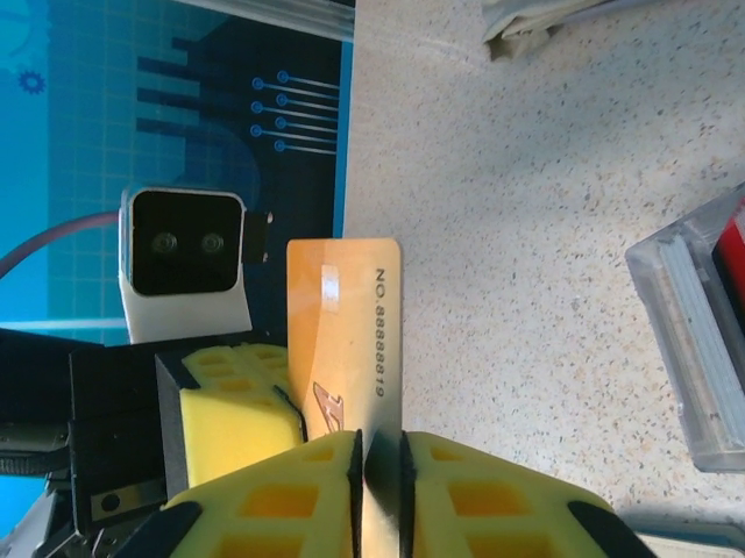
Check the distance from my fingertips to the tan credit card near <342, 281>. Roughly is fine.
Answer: Looks like 4 cm.
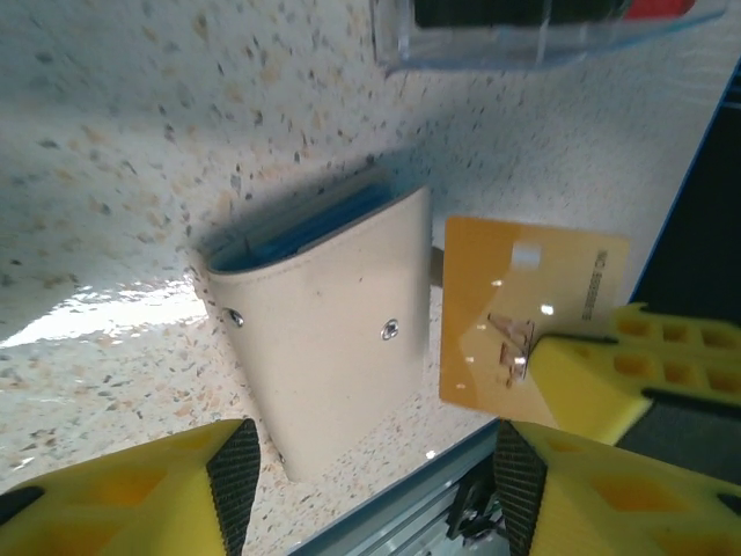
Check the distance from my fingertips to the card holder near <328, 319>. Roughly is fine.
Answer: Looks like 6 cm.
